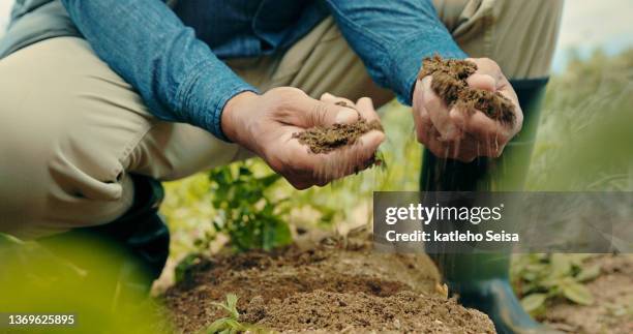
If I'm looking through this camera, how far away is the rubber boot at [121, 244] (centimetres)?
140.0 cm
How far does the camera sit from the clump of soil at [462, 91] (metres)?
1.027 m
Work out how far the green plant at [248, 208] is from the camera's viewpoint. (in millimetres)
1481 mm
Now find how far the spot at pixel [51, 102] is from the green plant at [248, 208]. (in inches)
13.6 in
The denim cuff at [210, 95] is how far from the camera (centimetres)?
114.9 cm
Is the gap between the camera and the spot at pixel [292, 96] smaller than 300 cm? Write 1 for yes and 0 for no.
1
